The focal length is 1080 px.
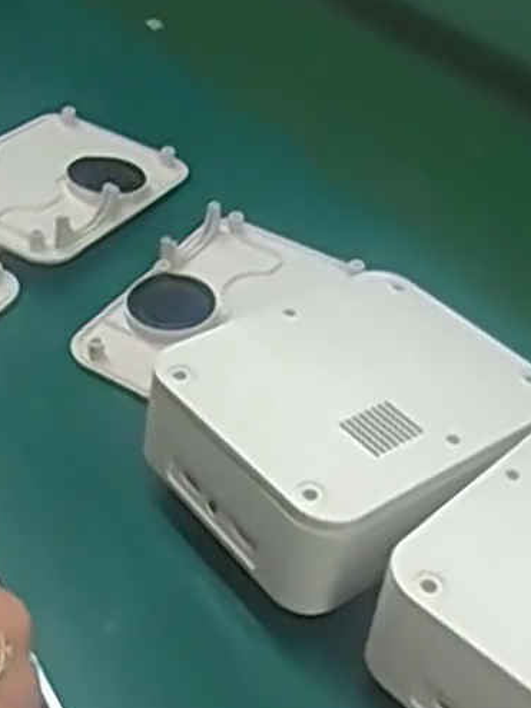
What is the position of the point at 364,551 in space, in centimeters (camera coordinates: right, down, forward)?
(3.0, 6.1, 34.6)

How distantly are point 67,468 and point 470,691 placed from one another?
18.2cm

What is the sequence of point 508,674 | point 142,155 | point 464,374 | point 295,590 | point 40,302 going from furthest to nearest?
1. point 142,155
2. point 40,302
3. point 464,374
4. point 295,590
5. point 508,674

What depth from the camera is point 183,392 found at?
373 mm

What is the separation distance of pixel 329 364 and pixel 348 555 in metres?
0.08

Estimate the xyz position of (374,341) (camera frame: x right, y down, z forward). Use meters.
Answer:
(0.041, -0.005, 0.410)

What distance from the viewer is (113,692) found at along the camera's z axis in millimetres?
360

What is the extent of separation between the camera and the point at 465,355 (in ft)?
1.35

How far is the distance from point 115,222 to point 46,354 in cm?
8.9

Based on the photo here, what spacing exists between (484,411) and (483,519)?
51 millimetres

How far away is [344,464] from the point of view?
35.3 cm

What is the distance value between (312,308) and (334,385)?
0.05 metres

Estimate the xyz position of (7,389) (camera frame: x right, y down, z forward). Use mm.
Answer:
(-110, 15, 456)

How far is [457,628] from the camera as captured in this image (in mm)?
314

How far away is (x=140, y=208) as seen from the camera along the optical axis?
1.770ft

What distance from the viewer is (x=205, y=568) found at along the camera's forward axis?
0.39 metres

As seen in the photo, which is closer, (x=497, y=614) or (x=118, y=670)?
(x=497, y=614)

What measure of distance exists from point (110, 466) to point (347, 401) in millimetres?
104

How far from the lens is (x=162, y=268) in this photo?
0.50 metres

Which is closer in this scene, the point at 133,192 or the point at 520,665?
the point at 520,665

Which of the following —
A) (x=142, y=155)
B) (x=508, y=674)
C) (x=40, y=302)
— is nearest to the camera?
(x=508, y=674)

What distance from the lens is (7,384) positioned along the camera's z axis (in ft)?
1.50

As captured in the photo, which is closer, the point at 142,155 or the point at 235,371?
the point at 235,371
